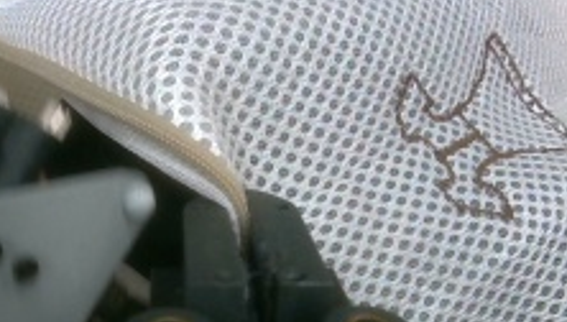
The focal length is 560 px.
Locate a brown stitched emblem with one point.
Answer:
(478, 141)

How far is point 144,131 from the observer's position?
0.318 feet

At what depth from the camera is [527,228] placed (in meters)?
0.156

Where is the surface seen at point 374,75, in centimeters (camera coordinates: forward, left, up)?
(15.6, -2.3, 2.3)

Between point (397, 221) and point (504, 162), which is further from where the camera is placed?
point (504, 162)

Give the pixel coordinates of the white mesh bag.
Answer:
(435, 60)

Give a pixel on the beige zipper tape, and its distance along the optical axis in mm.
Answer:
(67, 90), 97 mm

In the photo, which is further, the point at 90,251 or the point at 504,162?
the point at 504,162

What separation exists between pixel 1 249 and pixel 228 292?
4.2cm

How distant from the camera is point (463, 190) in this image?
0.155m

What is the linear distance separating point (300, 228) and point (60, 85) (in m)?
0.050

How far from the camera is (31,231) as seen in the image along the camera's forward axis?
0.090m

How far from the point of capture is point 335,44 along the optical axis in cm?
14.6

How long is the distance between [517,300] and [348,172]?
5.5 centimetres

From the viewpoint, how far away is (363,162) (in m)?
0.147

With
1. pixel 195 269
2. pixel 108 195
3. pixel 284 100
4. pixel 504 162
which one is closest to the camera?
pixel 195 269

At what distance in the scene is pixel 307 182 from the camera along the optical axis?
135mm

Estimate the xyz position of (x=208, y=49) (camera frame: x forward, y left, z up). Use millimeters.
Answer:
(117, 16, 23)

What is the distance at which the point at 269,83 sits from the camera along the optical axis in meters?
0.128

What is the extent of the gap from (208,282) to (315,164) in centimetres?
6.5
